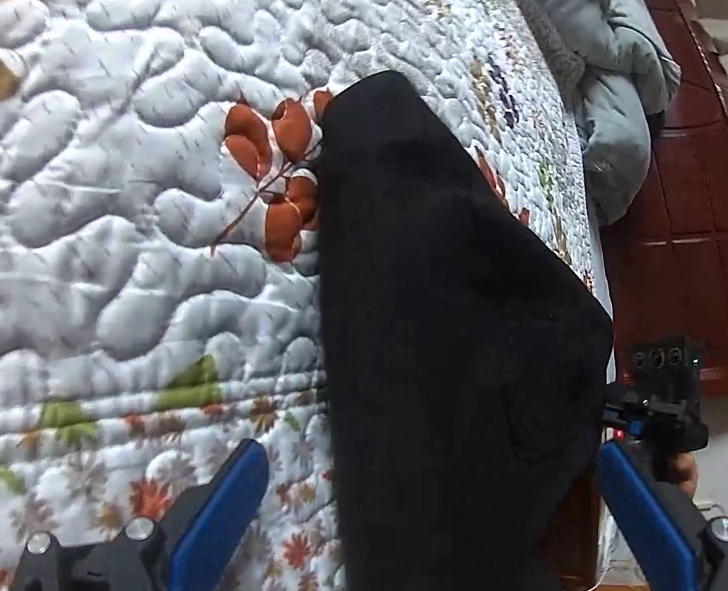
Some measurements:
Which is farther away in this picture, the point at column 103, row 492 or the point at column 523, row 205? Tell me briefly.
Probably the point at column 523, row 205.

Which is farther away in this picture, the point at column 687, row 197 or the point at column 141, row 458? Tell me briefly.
Probably the point at column 687, row 197.

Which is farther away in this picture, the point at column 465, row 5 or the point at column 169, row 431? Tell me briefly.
Probably the point at column 465, row 5.

